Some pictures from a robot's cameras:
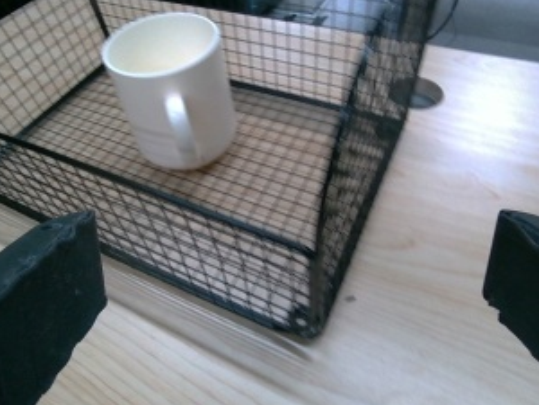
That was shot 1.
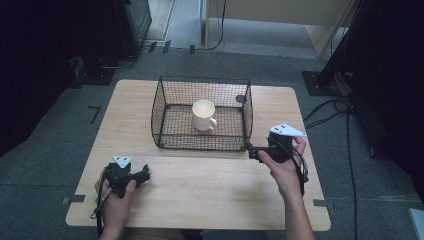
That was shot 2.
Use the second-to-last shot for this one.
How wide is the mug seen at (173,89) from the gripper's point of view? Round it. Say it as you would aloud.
three inches
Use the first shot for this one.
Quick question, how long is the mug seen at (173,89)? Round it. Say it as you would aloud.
five inches
